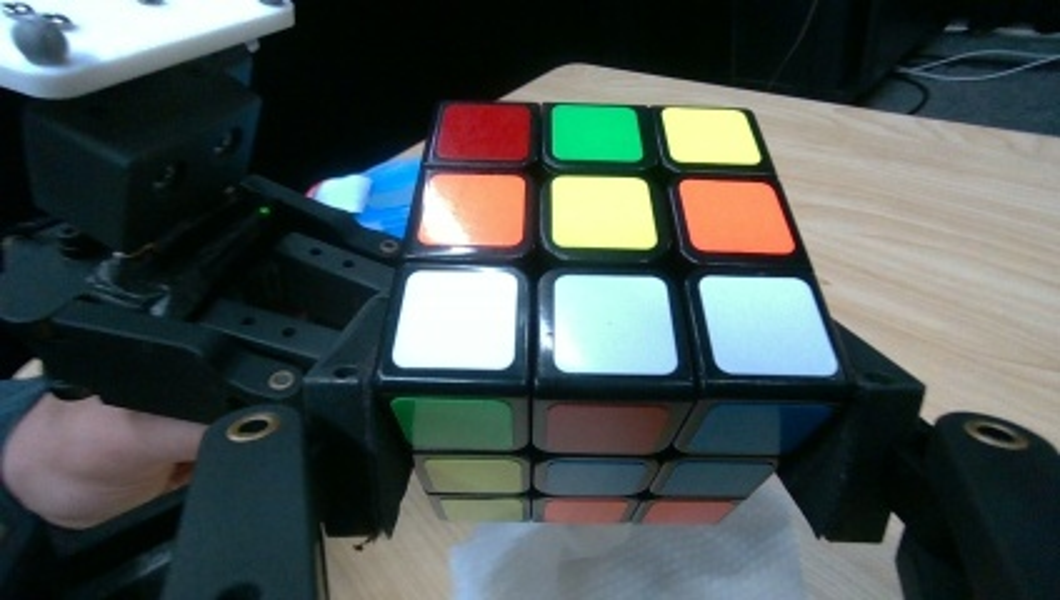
Question: So how far away from us is the color cube in this picture (cm)? Digits only.
Answer: 6.7

Question: From this photo, how wide is the color cube (cm)? Digits only.
Answer: 5.8

